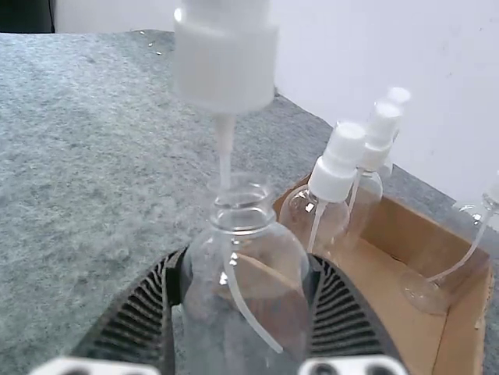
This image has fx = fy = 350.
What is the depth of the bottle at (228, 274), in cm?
11.3
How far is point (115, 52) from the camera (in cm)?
53.4
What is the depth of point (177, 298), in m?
0.113
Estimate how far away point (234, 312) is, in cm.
10.9
